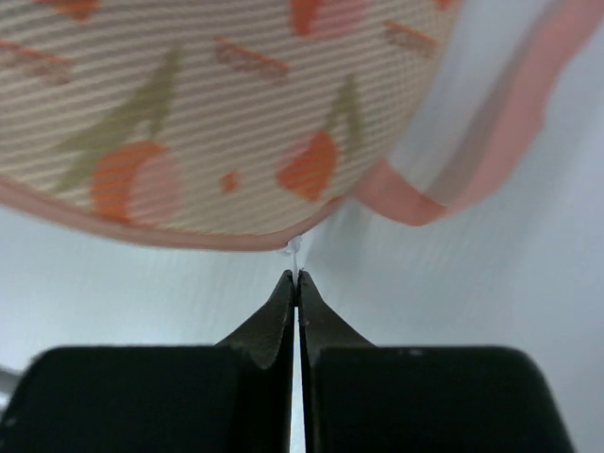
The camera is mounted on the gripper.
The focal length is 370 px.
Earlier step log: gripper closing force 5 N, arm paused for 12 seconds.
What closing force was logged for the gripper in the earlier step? The logged closing force was 5 N.
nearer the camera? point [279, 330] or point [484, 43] point [279, 330]
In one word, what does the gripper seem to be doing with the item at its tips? Grasping
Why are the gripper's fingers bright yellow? They aren't yellow; they're black.
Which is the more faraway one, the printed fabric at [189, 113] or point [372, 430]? the printed fabric at [189, 113]
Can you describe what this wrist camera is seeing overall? A dark two-fingered gripper reaches up from the bottom of the view, its tips meeting at the edge of a striped, patterned piece of cloth with a pinkish border. The cloth has orange, pink and green shapes printed on it, and a matching pinkish strip curves off to the right. Behind it is a plain, pale bluish-white surface.
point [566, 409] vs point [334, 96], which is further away point [566, 409]
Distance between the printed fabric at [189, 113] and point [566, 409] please 22.3 cm
